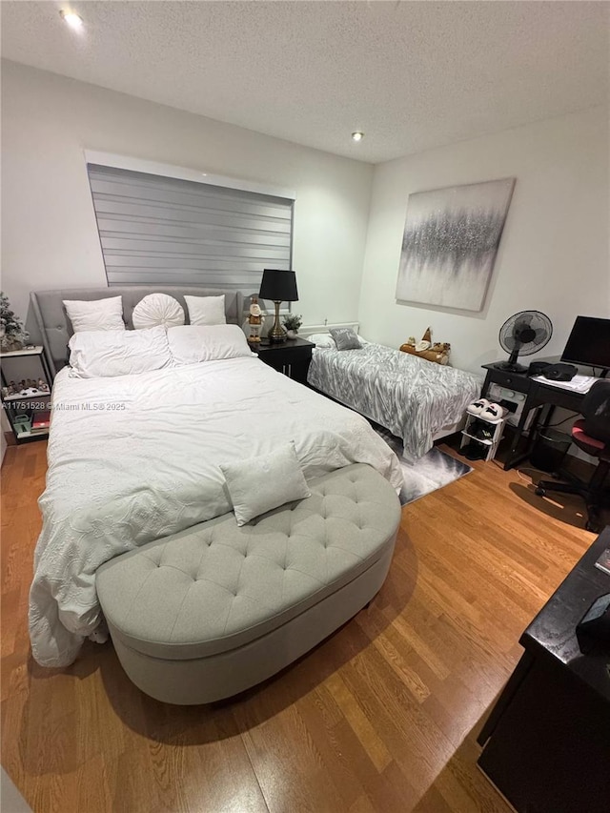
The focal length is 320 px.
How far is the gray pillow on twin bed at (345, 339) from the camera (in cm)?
364.8
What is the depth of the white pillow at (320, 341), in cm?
367.1
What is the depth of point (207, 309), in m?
2.92
